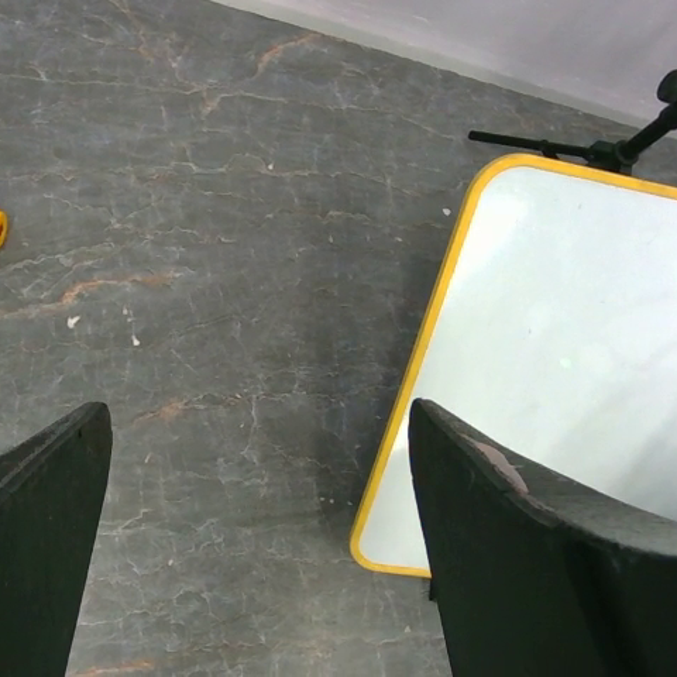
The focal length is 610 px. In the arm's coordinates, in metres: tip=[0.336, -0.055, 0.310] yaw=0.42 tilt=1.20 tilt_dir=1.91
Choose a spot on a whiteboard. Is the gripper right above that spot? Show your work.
Whiteboard: pixel (635, 339)
Spot straight below the gripper: (181, 497)
Error right in the image ≈ 0.245 m
Error up in the image ≈ 0.078 m
Image right, in the arm's axes = (cos(yaw), sin(yaw)) = (cos(0.42), sin(0.42)) = (0.913, 0.408)
Image up, in the arm's axes = (-sin(yaw), cos(yaw)) = (-0.408, 0.913)
Move = error right × image right + error up × image up = 0.245 × (0.913, 0.408) + 0.078 × (-0.408, 0.913) = (0.192, 0.171) m
Goal = tip + move = (0.336, -0.055) + (0.192, 0.171) = (0.528, 0.116) m
Length of the move = √(0.192² + 0.171²) = 0.257 m
Lined up (within 0.02 m)? 0.257 ≥ 0.02, so no
